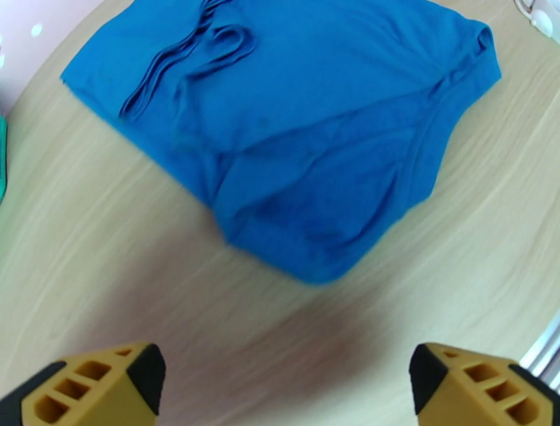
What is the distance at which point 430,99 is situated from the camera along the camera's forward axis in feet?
0.55

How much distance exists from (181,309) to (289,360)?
0.243ft

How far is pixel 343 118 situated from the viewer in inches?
6.86

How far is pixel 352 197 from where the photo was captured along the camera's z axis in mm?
163

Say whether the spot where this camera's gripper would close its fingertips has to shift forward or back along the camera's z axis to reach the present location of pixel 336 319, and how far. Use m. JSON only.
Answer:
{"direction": "forward", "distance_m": 0.063}

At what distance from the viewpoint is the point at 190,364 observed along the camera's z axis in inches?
6.44

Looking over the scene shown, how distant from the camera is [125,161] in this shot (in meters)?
0.21

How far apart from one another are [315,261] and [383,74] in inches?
5.29

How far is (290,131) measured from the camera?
0.18 meters

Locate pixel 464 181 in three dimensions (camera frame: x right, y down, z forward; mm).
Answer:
(111, -23, 154)

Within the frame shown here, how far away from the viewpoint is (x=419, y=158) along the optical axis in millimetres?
159

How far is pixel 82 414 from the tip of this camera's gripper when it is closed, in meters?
0.07

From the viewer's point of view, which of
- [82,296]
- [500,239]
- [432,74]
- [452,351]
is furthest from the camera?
[82,296]

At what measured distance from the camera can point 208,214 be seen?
0.18 meters

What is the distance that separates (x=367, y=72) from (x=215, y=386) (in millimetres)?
230

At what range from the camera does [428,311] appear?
14.4 cm

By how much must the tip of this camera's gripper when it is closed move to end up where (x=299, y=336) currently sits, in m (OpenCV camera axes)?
(0.006, 0.017, 0.065)

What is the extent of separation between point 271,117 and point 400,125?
83mm

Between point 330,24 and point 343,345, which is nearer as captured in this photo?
point 343,345

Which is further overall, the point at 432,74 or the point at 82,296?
the point at 82,296

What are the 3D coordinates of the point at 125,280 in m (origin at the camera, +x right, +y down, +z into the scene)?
(-0.113, 0.044, 0.185)

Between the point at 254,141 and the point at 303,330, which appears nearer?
the point at 303,330

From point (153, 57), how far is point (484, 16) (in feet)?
1.04

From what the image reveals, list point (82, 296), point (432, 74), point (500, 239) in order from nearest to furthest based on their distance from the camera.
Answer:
point (500, 239), point (432, 74), point (82, 296)

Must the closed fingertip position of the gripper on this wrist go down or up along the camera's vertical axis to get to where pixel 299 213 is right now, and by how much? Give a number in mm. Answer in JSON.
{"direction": "up", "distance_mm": 52}

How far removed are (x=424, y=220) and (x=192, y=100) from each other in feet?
0.59

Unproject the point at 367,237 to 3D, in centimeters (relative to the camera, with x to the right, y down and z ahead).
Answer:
(4.6, 1.0, 15.7)
